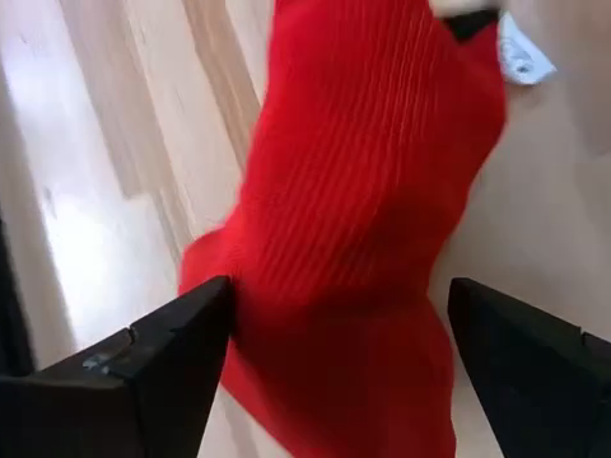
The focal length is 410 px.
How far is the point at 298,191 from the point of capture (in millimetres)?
87

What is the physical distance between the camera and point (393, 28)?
0.085 metres

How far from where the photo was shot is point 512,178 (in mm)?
126

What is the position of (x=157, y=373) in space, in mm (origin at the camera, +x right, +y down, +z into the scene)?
(-23, 22, 62)

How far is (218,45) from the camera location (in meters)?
0.158

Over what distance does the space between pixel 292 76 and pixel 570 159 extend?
8.8cm

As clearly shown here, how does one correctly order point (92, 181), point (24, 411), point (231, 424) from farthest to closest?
point (92, 181) → point (231, 424) → point (24, 411)

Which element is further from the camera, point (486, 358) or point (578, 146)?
point (578, 146)

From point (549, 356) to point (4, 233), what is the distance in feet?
0.705

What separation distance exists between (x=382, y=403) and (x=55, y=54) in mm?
194

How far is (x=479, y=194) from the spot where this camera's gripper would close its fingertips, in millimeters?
57

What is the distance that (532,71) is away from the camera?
4.85 inches

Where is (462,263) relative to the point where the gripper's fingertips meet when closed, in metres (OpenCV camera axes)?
(0.039, -0.009, 0.020)

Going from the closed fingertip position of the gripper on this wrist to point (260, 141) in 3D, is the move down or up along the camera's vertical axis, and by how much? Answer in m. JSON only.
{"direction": "up", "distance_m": 0.040}

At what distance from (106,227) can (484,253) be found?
146 millimetres

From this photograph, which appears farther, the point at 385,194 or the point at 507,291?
the point at 507,291

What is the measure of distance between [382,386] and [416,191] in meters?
0.044

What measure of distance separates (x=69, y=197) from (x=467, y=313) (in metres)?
0.165

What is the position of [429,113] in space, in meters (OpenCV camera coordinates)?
(0.026, -0.024, 0.087)

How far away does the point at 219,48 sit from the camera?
158 mm

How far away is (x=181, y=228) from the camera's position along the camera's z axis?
0.161 m

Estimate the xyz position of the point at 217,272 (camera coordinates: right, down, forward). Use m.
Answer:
(-0.023, 0.011, 0.105)

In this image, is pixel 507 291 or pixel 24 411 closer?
pixel 24 411

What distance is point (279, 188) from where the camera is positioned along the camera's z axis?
0.293 feet

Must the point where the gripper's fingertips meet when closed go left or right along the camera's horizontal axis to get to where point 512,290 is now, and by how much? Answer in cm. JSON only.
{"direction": "right", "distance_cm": 5.2}

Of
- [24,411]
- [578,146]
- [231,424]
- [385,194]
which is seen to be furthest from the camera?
[231,424]

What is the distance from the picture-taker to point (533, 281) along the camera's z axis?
0.123 meters
